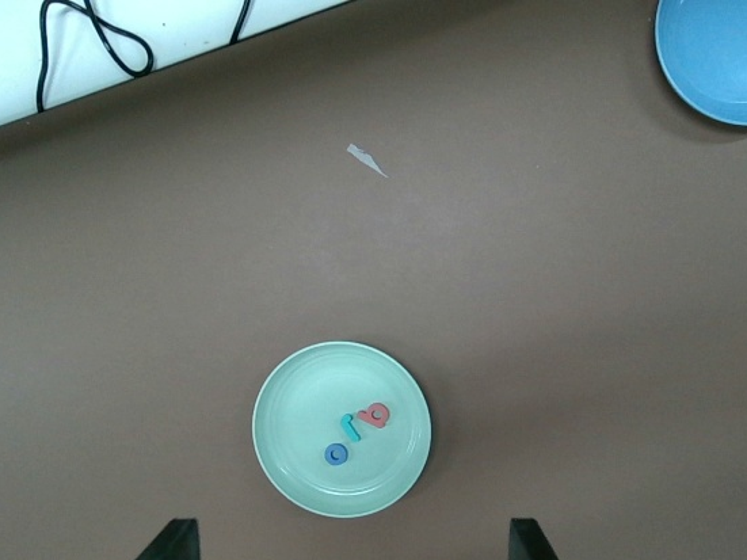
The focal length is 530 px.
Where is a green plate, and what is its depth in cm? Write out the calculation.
Pixel: (328, 380)
Edges: (252, 429), (430, 429)
Span in the image = 430 − 252 = 178 px
Physical span ≈ 19.7 cm
Distance = focal length × physical span ÷ span in the image = 530 × 19.7 ÷ 178 = 58.7 cm
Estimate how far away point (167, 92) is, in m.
0.58
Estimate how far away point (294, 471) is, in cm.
59.7
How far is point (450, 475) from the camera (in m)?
0.59
